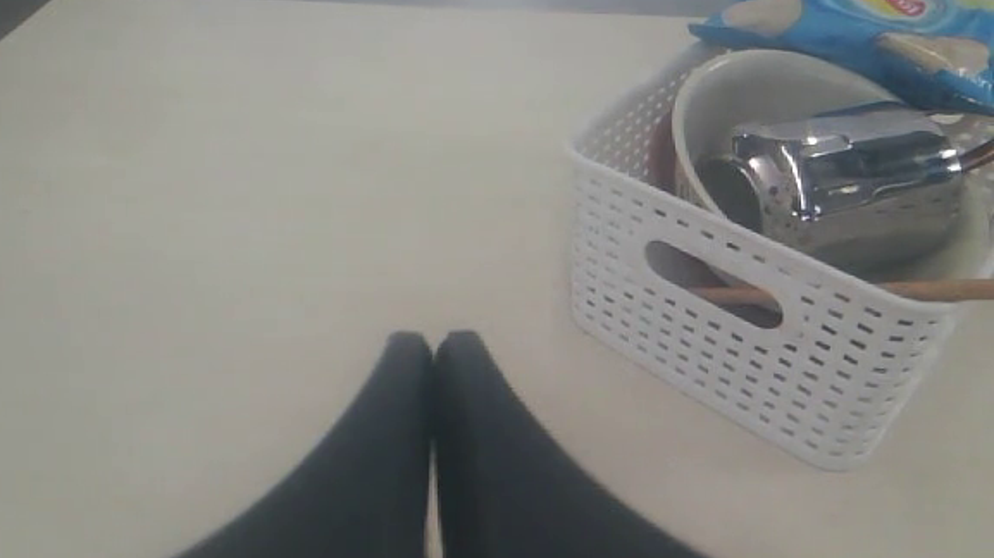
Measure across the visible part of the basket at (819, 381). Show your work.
Actual size ~ 15.6 cm
Edges: (588, 124), (882, 436)
Size in pixels = sqrt((882 - 588)**2 + (436 - 124)**2) = 429 px
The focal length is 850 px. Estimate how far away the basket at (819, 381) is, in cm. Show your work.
Distance = focal length * actual size / size in pixels = 850 * 15.6 / 429 = 30.9 cm
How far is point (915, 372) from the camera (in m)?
0.285
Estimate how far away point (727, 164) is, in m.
0.335
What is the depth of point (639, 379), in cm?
36.9
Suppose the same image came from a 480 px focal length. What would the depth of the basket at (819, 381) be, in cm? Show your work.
Distance = focal length * actual size / size in pixels = 480 * 15.6 / 429 = 17.5 cm
